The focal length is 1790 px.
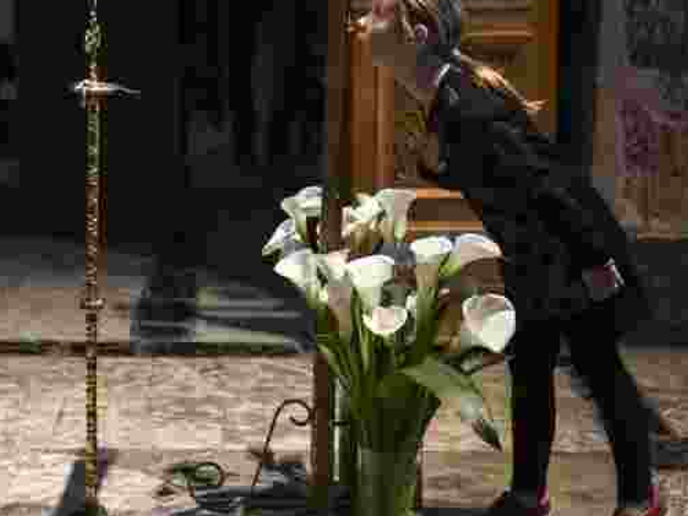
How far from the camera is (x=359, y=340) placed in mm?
4059

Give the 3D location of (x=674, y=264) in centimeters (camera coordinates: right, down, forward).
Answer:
(116, 2, 634)

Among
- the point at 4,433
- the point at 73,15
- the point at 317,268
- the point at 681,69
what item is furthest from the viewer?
the point at 73,15

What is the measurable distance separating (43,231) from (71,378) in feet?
8.88

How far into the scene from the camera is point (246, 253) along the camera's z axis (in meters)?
8.00

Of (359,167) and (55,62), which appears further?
(55,62)

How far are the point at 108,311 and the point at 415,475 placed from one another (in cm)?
282

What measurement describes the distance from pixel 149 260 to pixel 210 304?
3.06ft

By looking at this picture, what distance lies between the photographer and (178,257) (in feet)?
25.8

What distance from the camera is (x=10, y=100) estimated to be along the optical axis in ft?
38.5

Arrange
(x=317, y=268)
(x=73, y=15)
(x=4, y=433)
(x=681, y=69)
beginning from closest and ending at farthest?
(x=317, y=268)
(x=4, y=433)
(x=681, y=69)
(x=73, y=15)

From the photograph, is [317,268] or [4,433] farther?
[4,433]

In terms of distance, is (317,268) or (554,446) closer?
(317,268)

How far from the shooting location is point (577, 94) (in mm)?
6605

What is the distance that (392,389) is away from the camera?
4039mm

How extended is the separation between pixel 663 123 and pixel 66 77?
10.7 ft

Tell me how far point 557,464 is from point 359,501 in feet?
3.48

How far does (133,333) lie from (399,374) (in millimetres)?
2557

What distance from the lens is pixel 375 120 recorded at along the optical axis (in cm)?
589

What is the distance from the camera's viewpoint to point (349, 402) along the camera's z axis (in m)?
4.13

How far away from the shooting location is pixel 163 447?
16.6 ft

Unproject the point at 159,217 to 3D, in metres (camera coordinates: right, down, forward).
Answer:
(-0.88, -0.19, 8.52)

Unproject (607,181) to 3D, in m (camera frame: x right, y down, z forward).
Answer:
(0.92, -0.27, 6.33)
